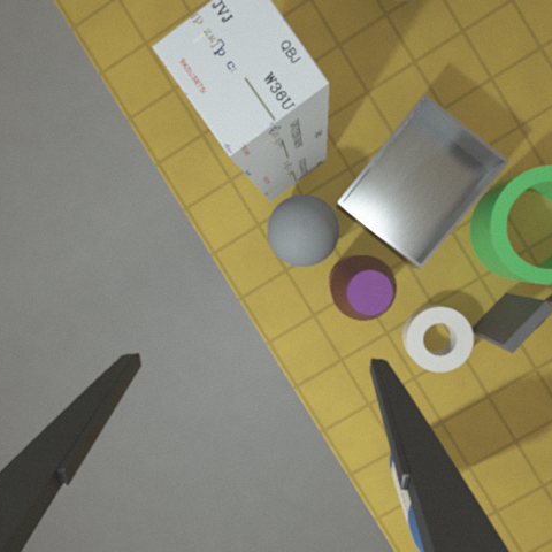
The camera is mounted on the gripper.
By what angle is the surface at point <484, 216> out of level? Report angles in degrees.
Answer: 90
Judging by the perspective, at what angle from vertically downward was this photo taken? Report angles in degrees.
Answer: 7
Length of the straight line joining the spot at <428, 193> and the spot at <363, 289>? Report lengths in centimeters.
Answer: 17.2
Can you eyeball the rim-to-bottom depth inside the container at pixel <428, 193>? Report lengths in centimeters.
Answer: 3.2
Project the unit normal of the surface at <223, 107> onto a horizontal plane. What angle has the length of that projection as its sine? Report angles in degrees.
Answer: 0
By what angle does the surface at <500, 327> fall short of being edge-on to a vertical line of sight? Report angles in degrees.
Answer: 0
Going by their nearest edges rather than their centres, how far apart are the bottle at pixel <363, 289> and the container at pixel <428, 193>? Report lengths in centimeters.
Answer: 2.1
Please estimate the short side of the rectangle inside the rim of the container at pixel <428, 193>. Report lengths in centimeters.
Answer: 9.1
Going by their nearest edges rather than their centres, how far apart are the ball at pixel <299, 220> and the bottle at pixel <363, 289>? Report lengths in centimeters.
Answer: 1.0
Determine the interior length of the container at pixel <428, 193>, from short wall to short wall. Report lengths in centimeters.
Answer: 11.7
